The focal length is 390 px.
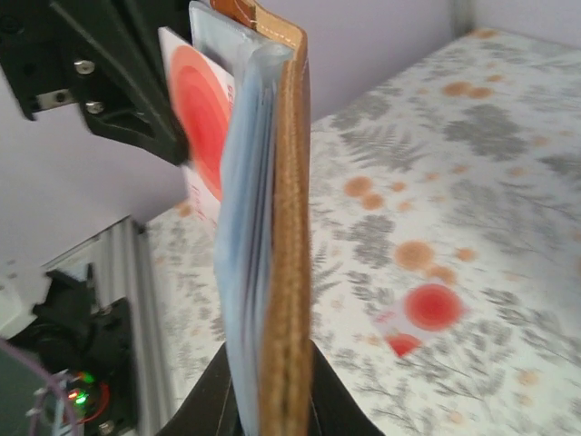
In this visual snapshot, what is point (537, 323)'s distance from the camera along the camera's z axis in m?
0.357

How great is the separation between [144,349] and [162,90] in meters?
0.441

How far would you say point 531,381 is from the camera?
329 millimetres

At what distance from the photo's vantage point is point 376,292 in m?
0.435

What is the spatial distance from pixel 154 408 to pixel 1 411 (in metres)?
0.261

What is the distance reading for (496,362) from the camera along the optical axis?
0.347m

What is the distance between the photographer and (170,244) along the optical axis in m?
0.630

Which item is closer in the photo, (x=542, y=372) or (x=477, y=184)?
(x=542, y=372)

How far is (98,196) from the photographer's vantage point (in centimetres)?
68.4

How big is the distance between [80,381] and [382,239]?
406mm

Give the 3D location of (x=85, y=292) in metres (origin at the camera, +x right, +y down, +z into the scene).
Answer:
(-0.241, 0.088, 0.442)

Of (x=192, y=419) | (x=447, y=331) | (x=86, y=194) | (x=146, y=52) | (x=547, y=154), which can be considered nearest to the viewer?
(x=192, y=419)

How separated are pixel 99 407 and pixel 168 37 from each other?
1.495 ft

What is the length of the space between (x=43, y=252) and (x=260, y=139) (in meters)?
0.785

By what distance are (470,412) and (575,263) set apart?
176mm

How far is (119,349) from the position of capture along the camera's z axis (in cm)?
47.9

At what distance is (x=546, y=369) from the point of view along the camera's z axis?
0.331 meters

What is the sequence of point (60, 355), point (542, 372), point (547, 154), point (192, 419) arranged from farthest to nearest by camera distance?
point (547, 154), point (60, 355), point (542, 372), point (192, 419)

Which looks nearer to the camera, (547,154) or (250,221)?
(250,221)

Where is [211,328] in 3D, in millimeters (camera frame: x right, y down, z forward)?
(-101, 139, 484)

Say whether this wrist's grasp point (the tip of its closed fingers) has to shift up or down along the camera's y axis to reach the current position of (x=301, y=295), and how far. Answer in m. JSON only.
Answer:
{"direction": "up", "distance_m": 0.021}

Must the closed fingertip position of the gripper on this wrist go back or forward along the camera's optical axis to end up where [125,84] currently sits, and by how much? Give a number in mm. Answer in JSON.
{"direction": "forward", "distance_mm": 50}

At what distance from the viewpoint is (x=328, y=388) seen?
6.8 cm

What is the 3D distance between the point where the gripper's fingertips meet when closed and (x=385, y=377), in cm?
31.4

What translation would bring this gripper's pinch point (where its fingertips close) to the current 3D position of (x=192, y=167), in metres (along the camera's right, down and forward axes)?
(-0.034, -0.055, 0.057)

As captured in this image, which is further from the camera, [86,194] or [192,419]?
[86,194]

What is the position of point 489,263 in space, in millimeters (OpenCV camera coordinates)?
(204, 47, 412)
